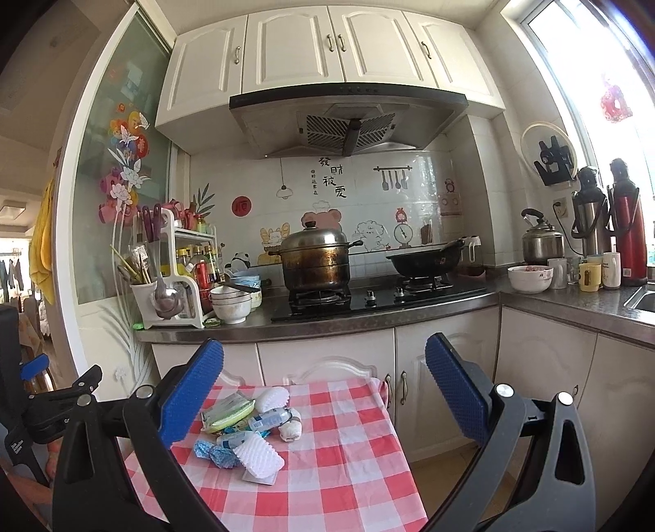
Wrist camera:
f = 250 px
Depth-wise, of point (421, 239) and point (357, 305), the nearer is point (357, 305).
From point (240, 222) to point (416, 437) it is 1237 millimetres.
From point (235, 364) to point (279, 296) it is 498 millimetres.
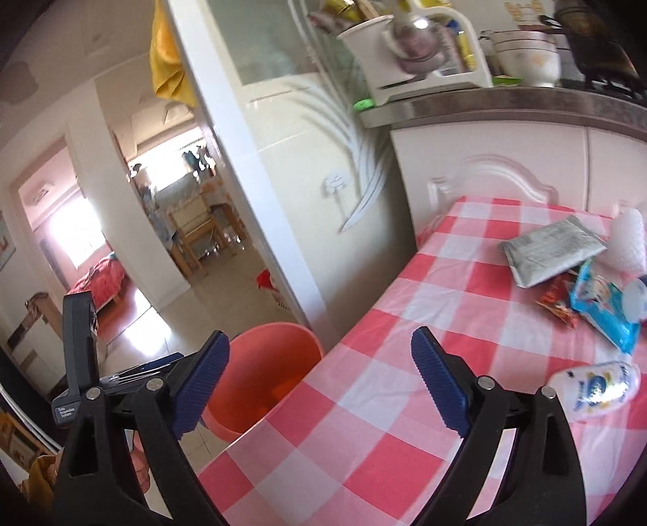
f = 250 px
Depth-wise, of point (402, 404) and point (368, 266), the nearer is point (402, 404).
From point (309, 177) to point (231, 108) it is 208 millimetres.
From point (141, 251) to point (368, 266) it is 2032 millimetres.
